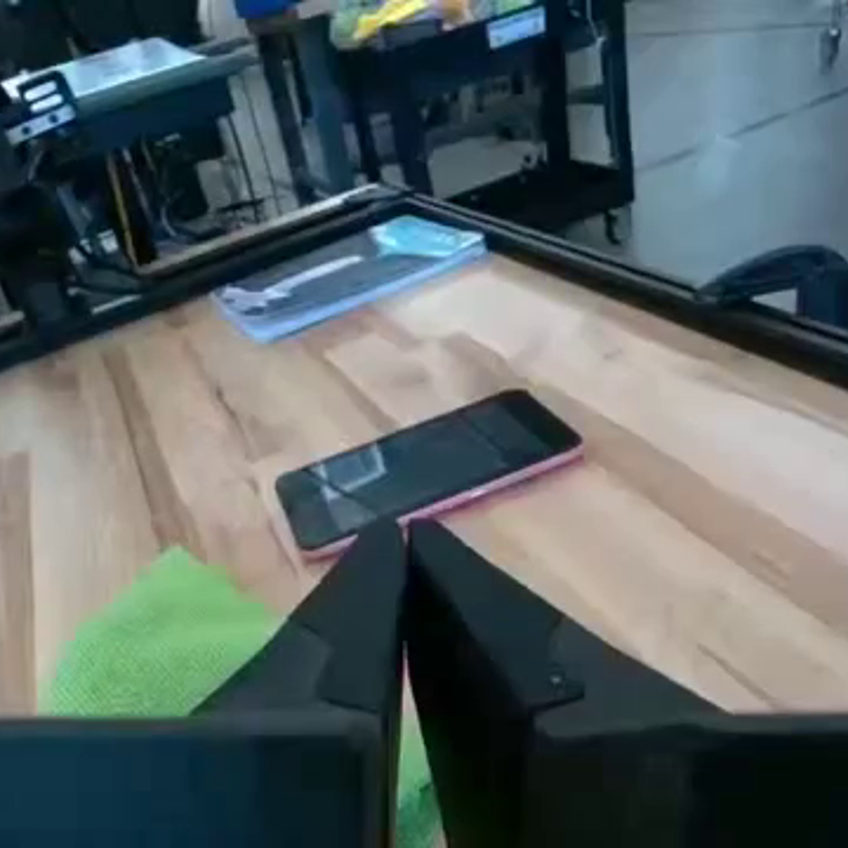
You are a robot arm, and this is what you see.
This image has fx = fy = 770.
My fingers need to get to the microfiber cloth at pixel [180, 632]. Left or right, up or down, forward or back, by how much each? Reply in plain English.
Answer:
Estimate: 7.1 cm to the left, 12.2 cm down and 15.3 cm forward.
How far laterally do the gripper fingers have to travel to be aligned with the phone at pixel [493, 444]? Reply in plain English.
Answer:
7.2 cm to the right or so.
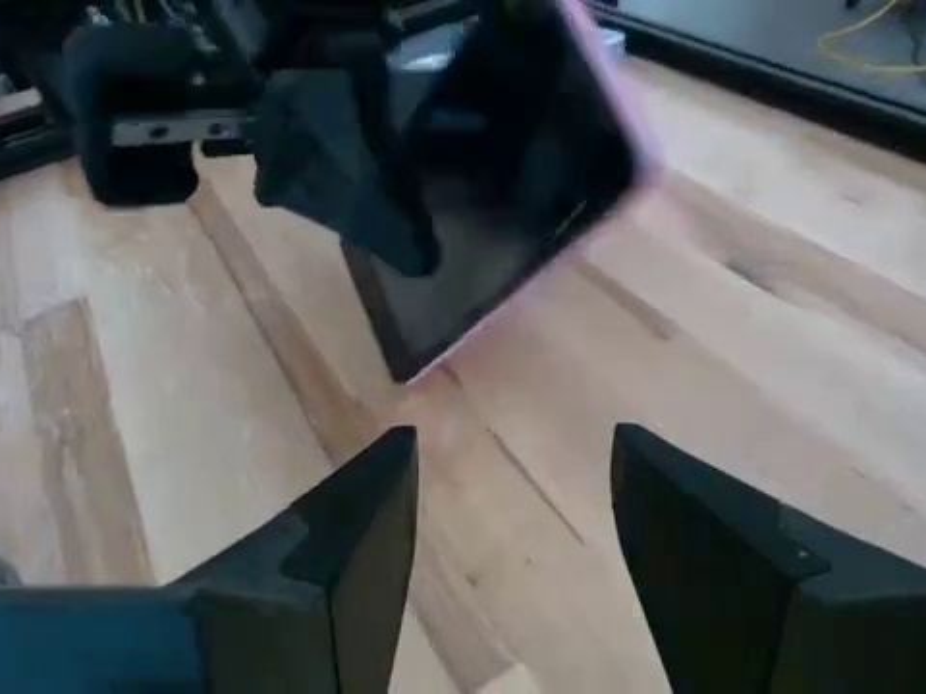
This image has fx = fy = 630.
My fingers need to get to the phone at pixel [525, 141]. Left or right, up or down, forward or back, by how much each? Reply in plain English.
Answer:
Estimate: 0.7 cm to the right, 4.9 cm up and 8.6 cm forward.
